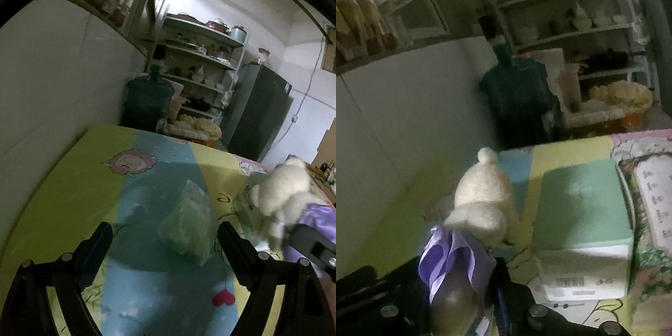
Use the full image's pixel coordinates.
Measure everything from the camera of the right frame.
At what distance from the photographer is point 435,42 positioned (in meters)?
0.71

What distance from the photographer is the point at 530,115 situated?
3.060 ft

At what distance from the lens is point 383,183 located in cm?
40.1

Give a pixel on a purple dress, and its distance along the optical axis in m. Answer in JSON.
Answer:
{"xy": [451, 263], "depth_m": 0.086}

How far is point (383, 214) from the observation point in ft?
1.26

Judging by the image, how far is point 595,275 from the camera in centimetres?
14.0

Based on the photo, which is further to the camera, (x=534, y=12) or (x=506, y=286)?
(x=534, y=12)

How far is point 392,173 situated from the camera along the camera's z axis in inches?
16.91

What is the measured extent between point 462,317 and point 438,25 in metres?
1.16

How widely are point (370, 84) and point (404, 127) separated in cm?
12.0

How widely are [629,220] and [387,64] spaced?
530mm

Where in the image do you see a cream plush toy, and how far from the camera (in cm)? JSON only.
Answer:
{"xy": [483, 199], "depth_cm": 12.3}

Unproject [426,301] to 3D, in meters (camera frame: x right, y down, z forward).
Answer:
(-0.028, 0.049, 0.077)

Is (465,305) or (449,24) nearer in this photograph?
(465,305)

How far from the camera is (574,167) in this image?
200 mm

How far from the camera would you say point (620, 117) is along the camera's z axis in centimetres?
84.7

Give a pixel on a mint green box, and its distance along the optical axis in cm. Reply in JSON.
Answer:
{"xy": [583, 207], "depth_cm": 15.7}

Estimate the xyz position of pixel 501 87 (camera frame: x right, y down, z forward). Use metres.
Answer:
(-0.004, -0.306, 0.895)

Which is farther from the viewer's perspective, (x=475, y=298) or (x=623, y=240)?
(x=623, y=240)

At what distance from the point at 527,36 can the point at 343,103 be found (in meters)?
1.65
